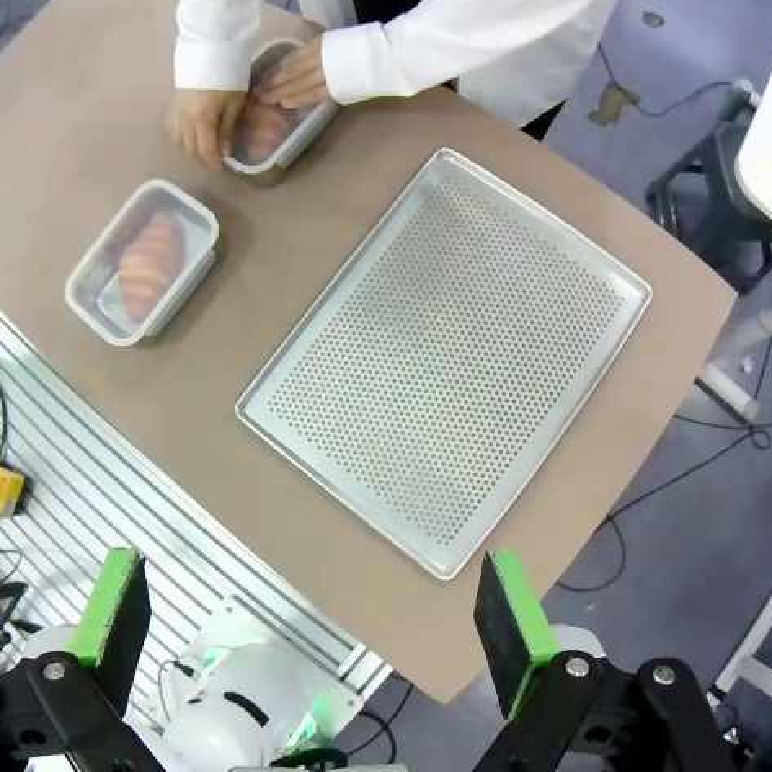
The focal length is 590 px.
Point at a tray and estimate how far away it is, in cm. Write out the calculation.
Position in the image: (449, 354)
Opposite edges: (340, 272), (556, 441)
Apparent span = sqrt((556 - 340)^2 + (441 - 272)^2) = 274 px
Real span: about 30.9 cm
Distance from the camera = focal length * real span / apparent span = 590 * 30.9 / 274 = 66.5 cm
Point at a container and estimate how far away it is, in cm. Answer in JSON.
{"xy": [159, 240], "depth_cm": 70.6}
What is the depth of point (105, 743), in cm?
7.3
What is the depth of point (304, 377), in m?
0.667
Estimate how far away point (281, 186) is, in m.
0.706
